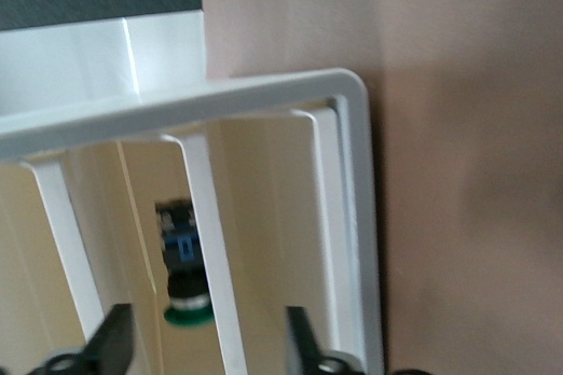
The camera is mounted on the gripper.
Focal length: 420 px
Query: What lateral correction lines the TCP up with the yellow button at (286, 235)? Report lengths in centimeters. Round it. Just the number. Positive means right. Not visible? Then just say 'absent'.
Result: absent
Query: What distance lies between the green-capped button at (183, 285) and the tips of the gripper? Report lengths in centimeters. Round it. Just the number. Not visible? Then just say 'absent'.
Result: 9
